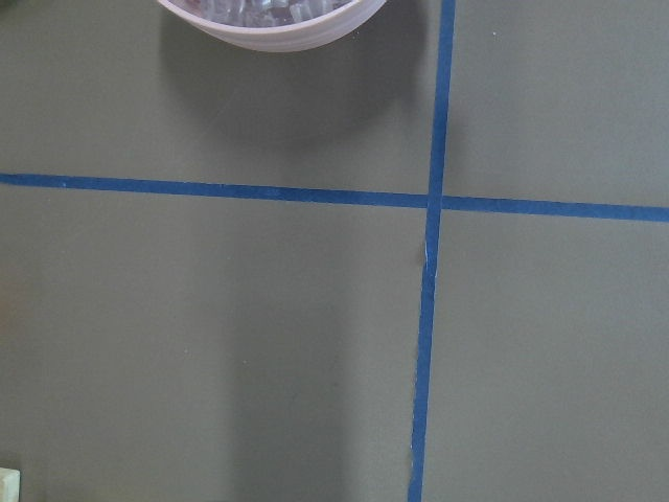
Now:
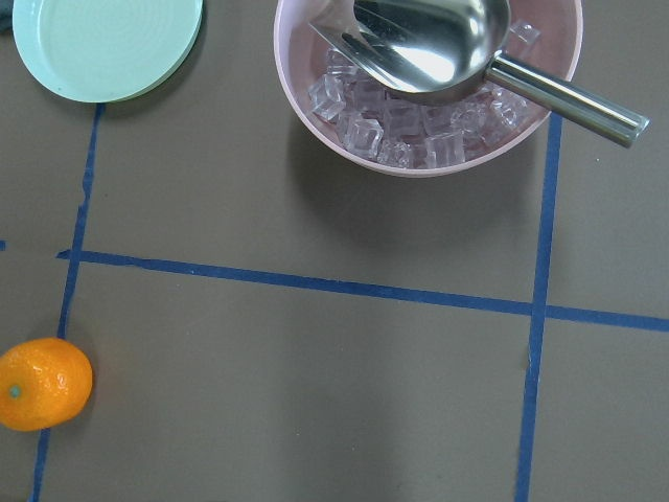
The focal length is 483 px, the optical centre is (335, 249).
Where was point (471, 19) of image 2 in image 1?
out of view
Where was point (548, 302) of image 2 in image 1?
[444, 193]
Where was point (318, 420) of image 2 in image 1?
[207, 335]
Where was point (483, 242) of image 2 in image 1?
[374, 132]
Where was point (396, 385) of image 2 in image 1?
[288, 291]
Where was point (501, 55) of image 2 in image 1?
out of view
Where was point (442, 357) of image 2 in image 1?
[335, 258]
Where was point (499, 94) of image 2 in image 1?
out of view
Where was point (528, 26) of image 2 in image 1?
out of view
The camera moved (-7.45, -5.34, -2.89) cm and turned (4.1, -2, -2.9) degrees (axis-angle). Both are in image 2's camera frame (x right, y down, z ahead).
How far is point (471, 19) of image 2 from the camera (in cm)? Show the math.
Same point in image 1: out of view, so can't triangulate
Estimated depth ≈ 32.7 cm
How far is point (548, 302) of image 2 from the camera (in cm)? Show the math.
Same point in image 1: (444, 193)
Lens distortion: small
Without the rotation = (444, 193) rotated by (-4.1, 2, 2.9) degrees = (463, 233)
Parallax in x = 463 - 548 = -85 px
Pixels from centre = 463 - 335 = 128 px
Depth = (focal length · move right - pixels from centre · move ahead) / parallax = (483 · (-7.45) - 128 · (-2.89)) / (-85) = (-3598.35 - (-369.92)) / (-85) = -3228.43 / (-85) = 38.0 cm
